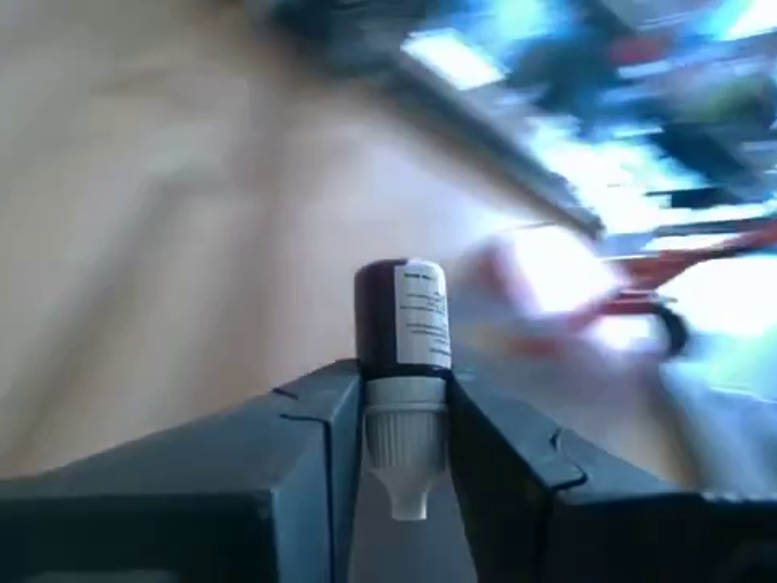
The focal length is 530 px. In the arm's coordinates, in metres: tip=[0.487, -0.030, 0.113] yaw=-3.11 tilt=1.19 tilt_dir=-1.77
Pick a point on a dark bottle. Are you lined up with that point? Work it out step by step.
Dark bottle: at (403, 331)
Where the gripper would land, going straight down: (407, 379)
Error right in the picture ≈ -0.009 m
Error up in the picture ≈ 0.001 m
Picture right, in the arm's axes = (cos(yaw), sin(yaw)) = (cos(-3.11), sin(-3.11)) = (-1.000, -0.032)
Picture up, in the arm's axes = (-sin(yaw), cos(yaw)) = (0.032, -1.000)
Move = error right · picture right + error up · picture up = -0.009 · (-1.000, -0.032) + 0.001 · (0.032, -1.000) = (0.009, -0.001) m
Target = tip + move = (0.487, -0.030) + (0.009, -0.001) = (0.496, -0.031) m
Length of the move = √(0.009² + (-0.001)²) = 0.009 m
Lined up (within 0.02 m)? 0.009 < 0.02, so yes
